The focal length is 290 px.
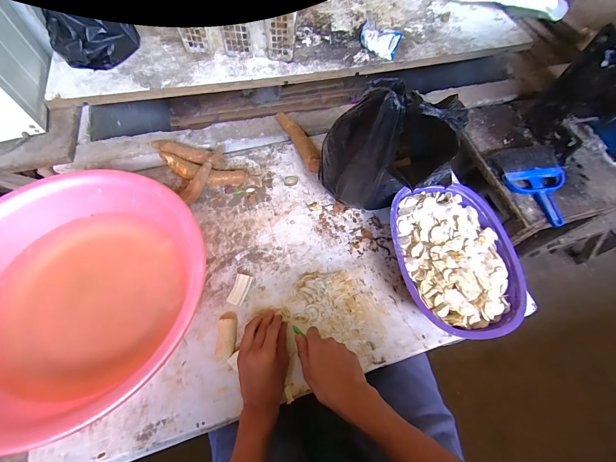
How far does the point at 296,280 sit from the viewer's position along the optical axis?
1.846 ft

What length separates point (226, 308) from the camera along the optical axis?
53.2 cm

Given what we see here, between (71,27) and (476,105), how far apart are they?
105.6 cm

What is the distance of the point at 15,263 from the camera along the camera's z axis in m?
0.519

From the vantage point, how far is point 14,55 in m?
0.649

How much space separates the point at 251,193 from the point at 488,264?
0.497 metres

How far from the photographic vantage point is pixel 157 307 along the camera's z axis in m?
0.537

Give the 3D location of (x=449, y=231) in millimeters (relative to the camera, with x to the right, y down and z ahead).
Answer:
(266, 1, 545)

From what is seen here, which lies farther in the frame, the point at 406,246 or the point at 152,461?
the point at 152,461

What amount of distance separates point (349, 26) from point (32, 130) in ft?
2.997

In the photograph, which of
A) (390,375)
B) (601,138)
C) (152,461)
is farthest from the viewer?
(152,461)

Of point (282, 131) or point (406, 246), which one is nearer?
point (406, 246)

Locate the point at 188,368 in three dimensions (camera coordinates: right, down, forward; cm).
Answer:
(-20.0, 23.0, 48.2)

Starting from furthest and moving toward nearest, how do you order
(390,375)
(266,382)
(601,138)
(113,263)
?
1. (601,138)
2. (113,263)
3. (390,375)
4. (266,382)

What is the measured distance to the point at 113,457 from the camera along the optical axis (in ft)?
1.402

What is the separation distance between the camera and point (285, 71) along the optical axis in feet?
2.633

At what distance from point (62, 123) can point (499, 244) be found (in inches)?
39.68

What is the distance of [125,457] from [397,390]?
0.435 meters

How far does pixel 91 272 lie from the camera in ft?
1.811

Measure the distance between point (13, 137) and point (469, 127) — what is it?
110.4cm

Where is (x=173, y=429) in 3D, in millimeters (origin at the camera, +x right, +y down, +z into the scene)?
(-208, 306, 446)

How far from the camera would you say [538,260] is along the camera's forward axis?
1269mm

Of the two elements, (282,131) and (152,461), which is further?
(152,461)
